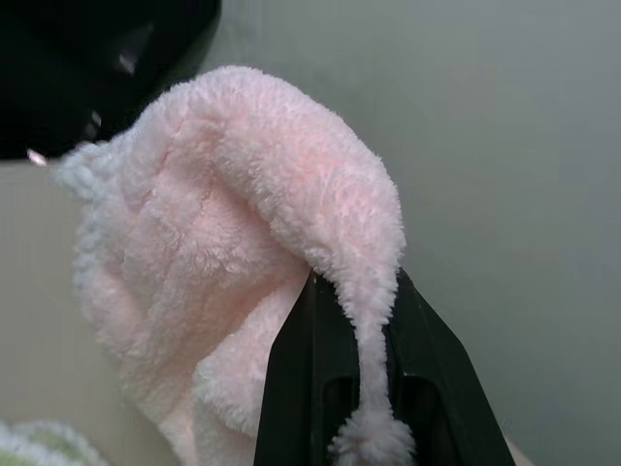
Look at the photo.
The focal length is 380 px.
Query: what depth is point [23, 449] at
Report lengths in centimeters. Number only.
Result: 20.1
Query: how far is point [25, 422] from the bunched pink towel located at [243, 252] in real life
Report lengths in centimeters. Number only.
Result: 21.8
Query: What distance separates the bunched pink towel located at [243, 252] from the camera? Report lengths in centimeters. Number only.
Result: 9.7
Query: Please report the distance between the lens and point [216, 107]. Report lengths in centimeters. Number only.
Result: 9.6
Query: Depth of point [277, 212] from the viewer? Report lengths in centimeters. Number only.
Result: 8.5
